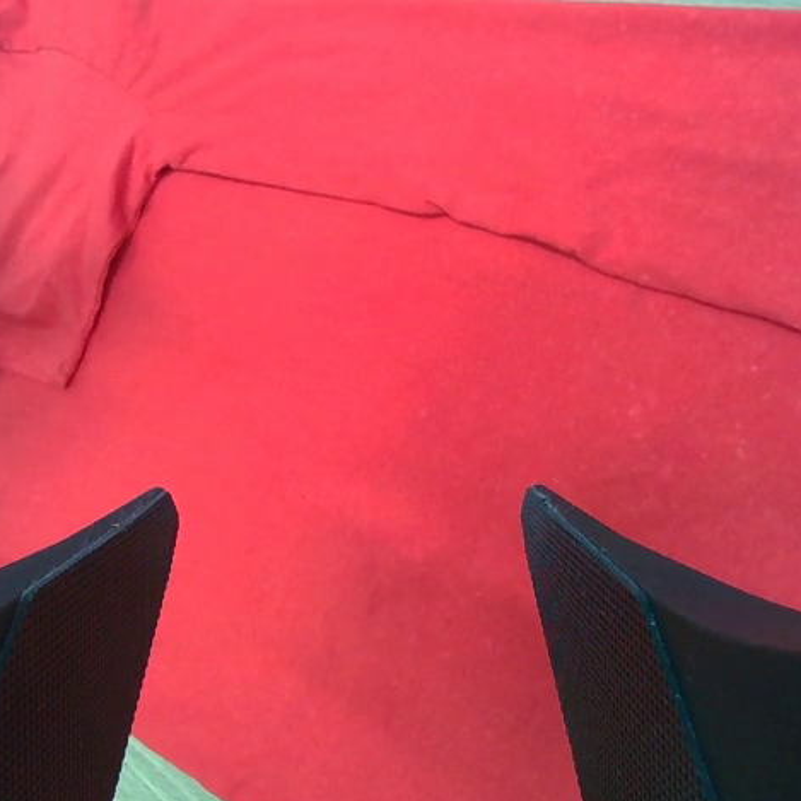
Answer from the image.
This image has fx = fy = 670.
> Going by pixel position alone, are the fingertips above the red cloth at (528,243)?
no
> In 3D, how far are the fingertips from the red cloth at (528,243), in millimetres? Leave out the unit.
167
